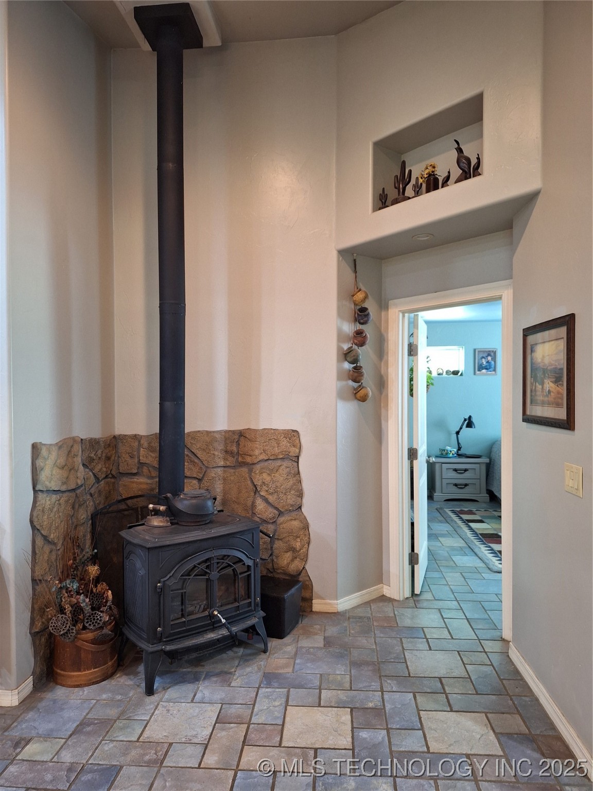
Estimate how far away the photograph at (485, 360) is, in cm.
728.7
